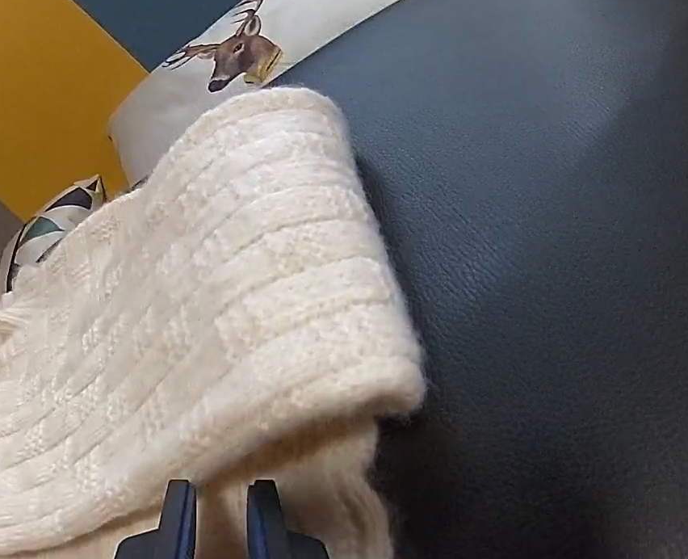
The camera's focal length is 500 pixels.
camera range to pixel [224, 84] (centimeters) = 57.3
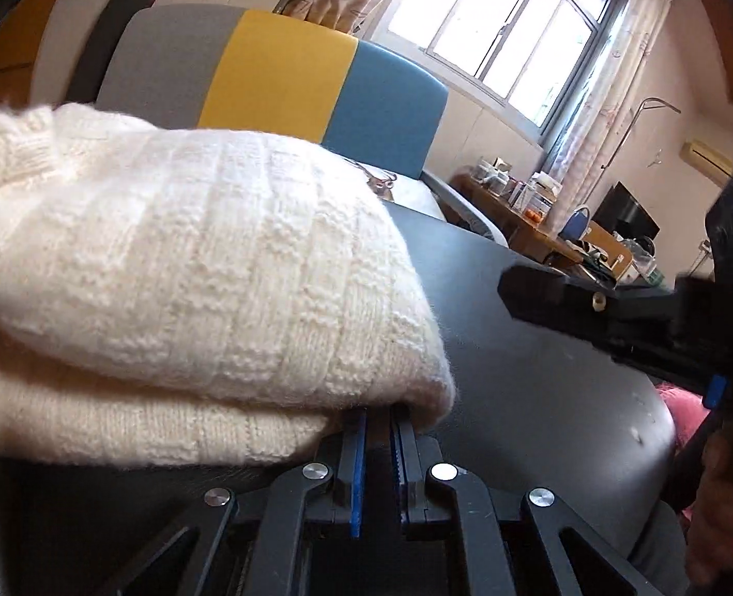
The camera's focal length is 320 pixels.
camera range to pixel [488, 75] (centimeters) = 121.2
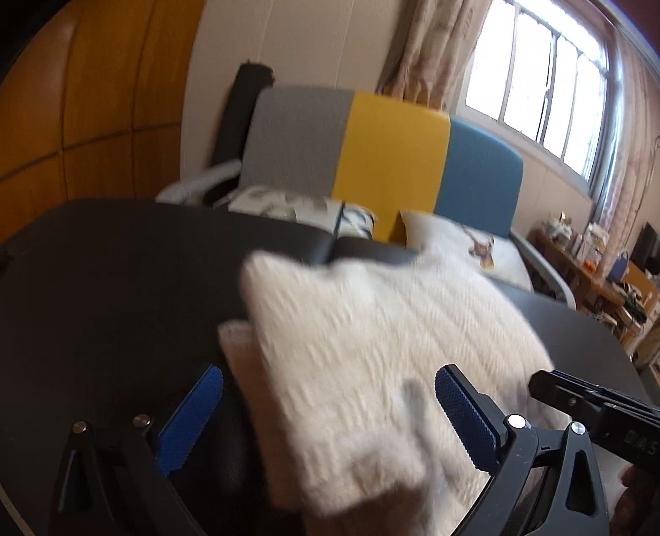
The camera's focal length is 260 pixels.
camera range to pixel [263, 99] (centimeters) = 86.6
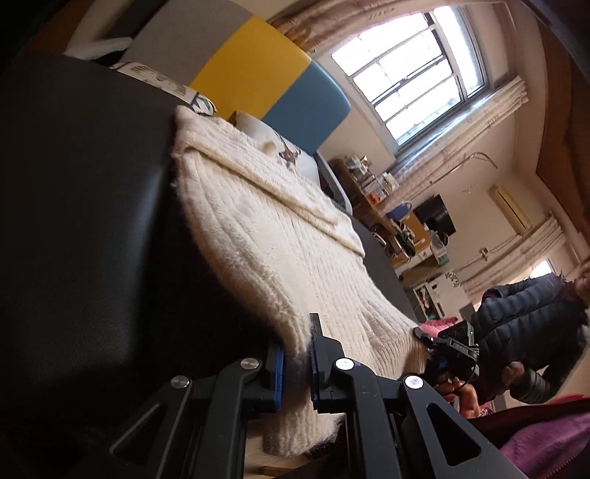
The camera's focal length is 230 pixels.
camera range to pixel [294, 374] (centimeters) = 10.0
